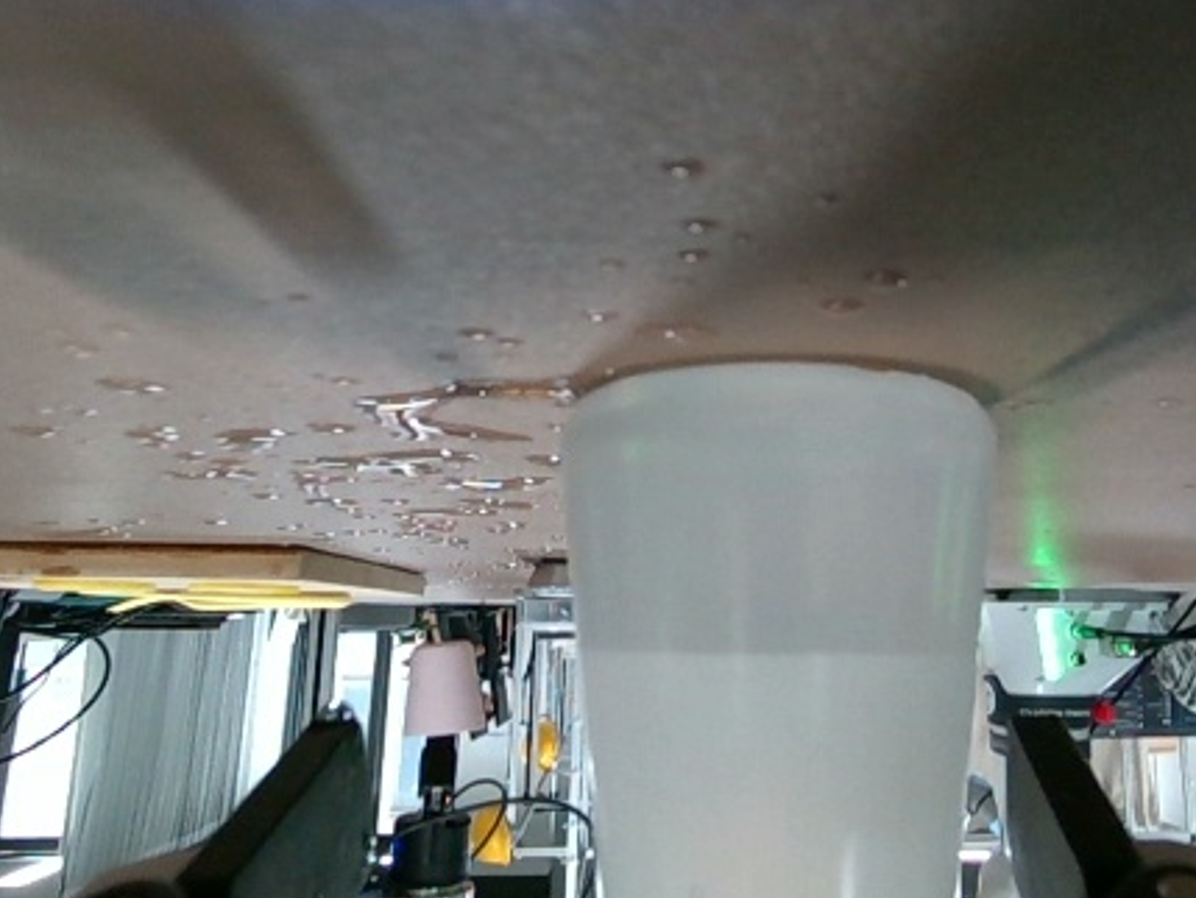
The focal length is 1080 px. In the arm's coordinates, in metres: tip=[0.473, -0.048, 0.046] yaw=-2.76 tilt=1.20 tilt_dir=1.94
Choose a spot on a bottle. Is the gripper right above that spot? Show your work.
Bottle: at (770, 667)
Spot straight below the gripper: (701, 400)
Gap right in the image ≈ 0.011 m
Gap up in the image ≈ 0.019 m (measured parallel to the ground, though from here the point appears below the landing spot)
Image right, in the arm's axes = (cos(yaw), sin(yaw)) = (cos(-2.76), sin(-2.76)) = (-0.928, -0.372)
Image up, in the arm's axes = (-sin(yaw), cos(yaw)) = (0.372, -0.928)
Move = gap right * image right + gap up * image up = 0.011 * (-0.928, -0.372) + 0.019 * (0.372, -0.928) = (-0.003, -0.022) m
Goal = tip + move = (0.473, -0.048) + (-0.003, -0.022) = (0.470, -0.070) m
Length of the move = sqrt((-0.003)^2 + (-0.022)^2) = 0.022 m
Lined up (within 0.02 m)? 0.022 >= 0.02, so no
